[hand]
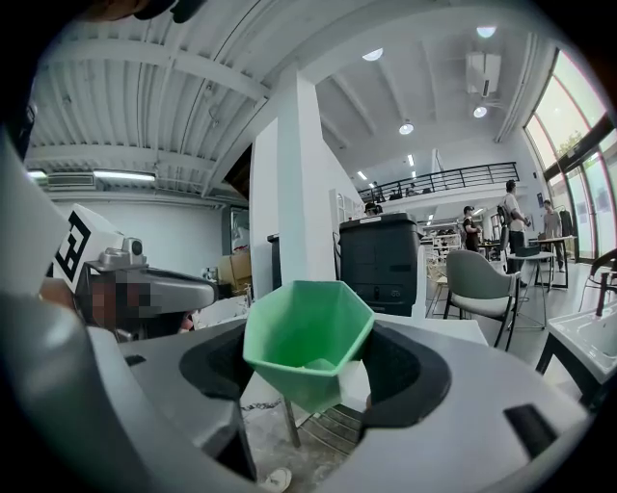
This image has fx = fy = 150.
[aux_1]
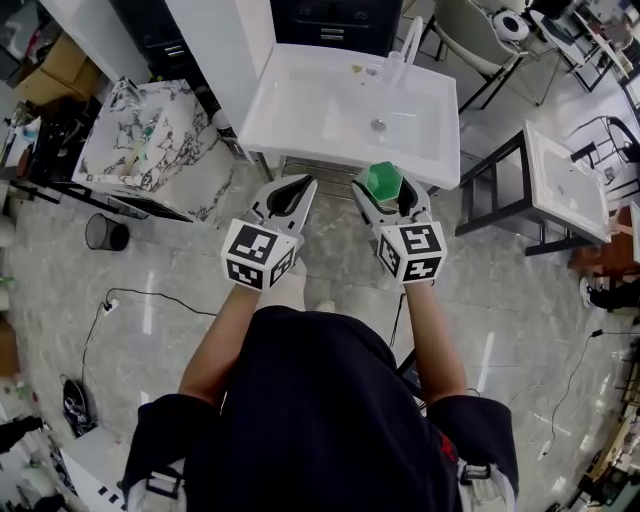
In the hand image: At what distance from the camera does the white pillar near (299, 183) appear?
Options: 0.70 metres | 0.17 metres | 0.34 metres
0.70 metres

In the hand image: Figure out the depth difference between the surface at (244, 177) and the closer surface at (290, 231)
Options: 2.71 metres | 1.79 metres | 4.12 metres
1.79 metres

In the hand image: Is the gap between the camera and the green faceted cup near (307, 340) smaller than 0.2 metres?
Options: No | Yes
Yes

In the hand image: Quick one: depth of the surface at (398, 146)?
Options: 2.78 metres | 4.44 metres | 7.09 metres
4.44 metres

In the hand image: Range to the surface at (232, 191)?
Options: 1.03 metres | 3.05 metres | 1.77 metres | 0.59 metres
3.05 metres

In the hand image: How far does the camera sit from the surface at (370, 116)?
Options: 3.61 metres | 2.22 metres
3.61 metres

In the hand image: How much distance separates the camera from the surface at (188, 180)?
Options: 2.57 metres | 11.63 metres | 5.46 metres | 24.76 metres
2.57 metres

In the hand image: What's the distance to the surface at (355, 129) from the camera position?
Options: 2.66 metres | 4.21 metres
4.21 metres

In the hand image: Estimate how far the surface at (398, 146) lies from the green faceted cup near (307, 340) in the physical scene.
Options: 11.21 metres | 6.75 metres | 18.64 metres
6.75 metres

